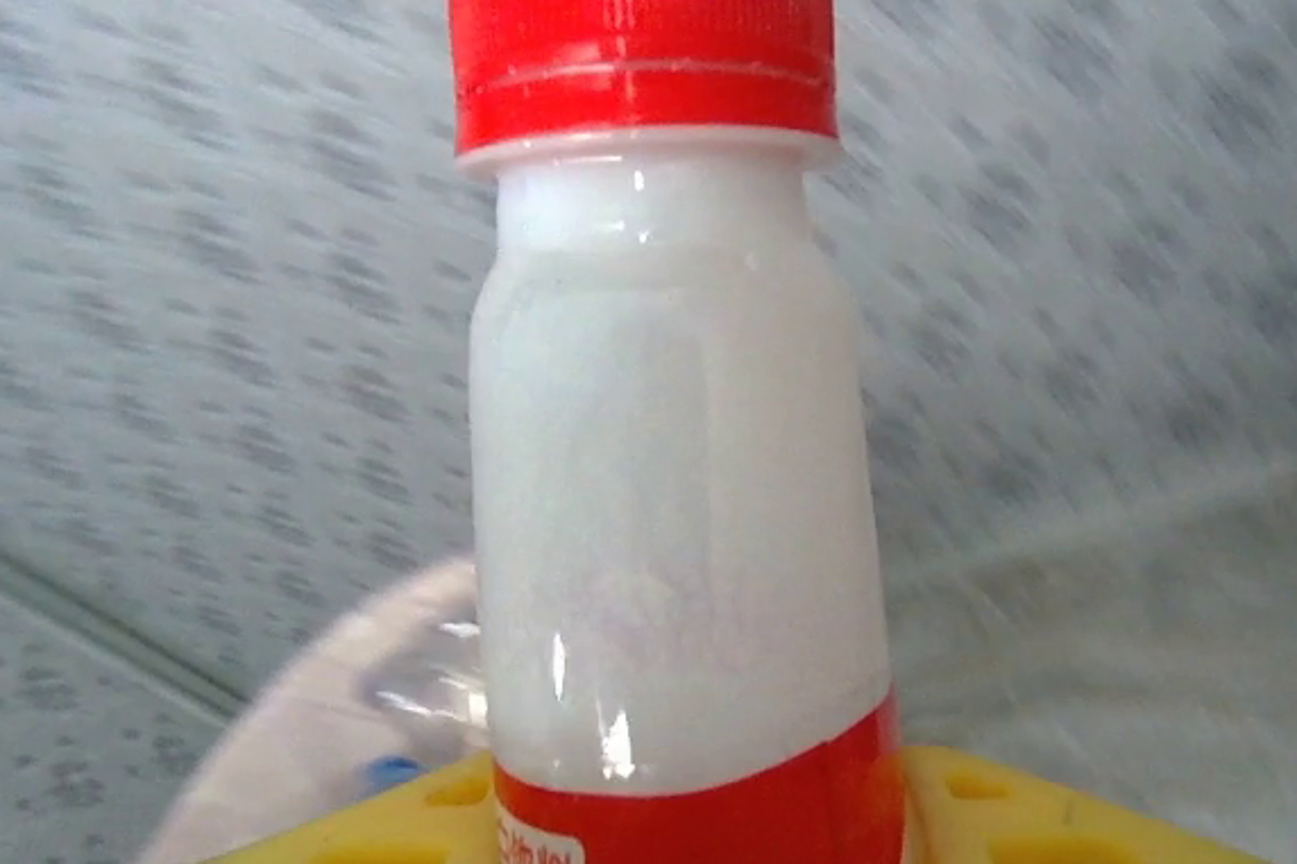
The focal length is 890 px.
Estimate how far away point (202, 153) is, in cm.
48.1
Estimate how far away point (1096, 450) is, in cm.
57.2
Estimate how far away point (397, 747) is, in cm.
38.5
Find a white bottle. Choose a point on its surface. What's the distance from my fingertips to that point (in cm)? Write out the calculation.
Where the fingertips would meet: at (720, 792), depth ≈ 9.3 cm
White bottle: at (699, 785), depth ≈ 6.2 cm
Ahead = object depth − fingertip depth = 6.2 − 9.3 = -3.1 cm
Right of the fingertips ≈ -0.2 cm
Down from the fingertips ≈ -1.2 cm
Total distance = √(ahead² + right² + down²) = √((-3.1)² + (-0.2)² + (-1.2)²) = 3.3 cm
